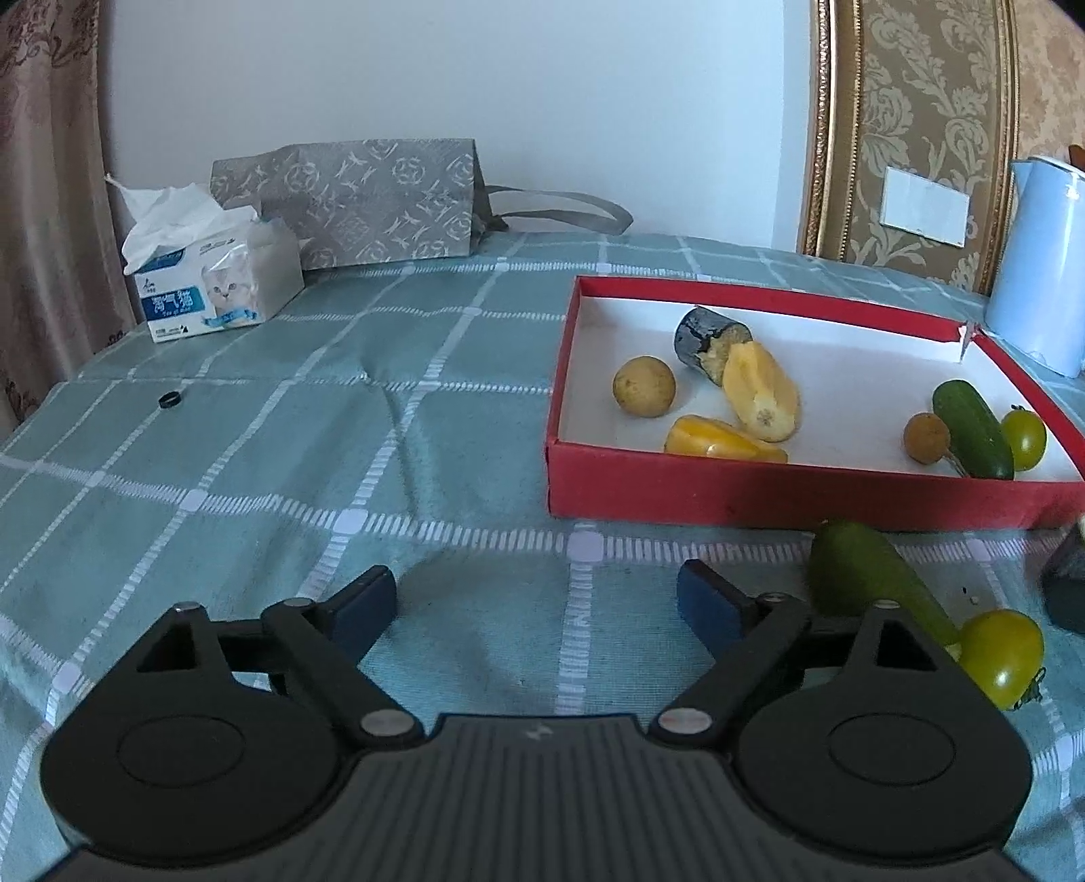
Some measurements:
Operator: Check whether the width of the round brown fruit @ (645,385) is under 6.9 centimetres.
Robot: Yep
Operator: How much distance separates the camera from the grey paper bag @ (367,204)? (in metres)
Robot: 0.426 metres
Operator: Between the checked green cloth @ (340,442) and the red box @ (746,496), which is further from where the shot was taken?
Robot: The checked green cloth
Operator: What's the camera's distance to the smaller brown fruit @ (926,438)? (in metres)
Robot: 0.197 metres
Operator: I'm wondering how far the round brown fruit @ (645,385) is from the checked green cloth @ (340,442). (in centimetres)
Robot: 14.4 centimetres
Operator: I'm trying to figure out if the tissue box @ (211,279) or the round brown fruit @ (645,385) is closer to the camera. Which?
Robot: The round brown fruit
